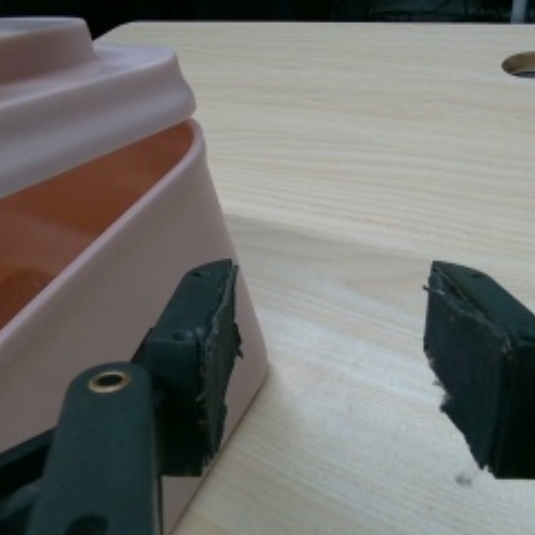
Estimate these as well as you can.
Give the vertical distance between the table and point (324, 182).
It's 0.0in up.
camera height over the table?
The camera is at 7.8in.
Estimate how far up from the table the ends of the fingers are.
I'd estimate 4.4in.
